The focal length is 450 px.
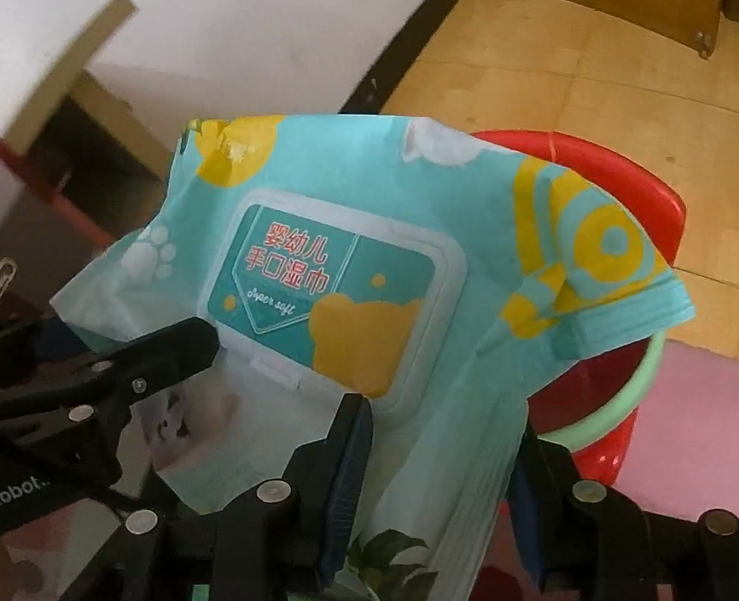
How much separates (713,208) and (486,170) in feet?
2.980

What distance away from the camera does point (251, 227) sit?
168mm

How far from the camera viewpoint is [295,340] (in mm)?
145

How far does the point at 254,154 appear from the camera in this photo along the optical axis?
17.4 centimetres

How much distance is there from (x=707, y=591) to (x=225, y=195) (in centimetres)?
19.6

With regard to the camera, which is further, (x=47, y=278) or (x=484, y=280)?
(x=47, y=278)

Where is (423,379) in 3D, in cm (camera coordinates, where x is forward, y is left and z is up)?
(12.2, -1.5, -2.2)

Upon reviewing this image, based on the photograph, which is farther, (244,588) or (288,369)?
(288,369)

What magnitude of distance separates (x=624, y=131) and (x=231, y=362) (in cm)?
103.7

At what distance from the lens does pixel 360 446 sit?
108 mm

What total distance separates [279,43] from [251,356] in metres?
0.909

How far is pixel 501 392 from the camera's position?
103 mm

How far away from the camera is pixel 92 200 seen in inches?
17.21

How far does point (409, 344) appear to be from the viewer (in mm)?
127

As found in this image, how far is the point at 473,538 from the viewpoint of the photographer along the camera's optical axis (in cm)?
9.2

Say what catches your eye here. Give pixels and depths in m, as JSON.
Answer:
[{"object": "red container", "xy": [624, 188], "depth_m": 0.331}, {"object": "wet-wipe pack", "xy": [360, 253], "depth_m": 0.142}]

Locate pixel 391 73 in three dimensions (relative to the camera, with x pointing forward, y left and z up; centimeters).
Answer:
(116.8, -4.6, 64.4)
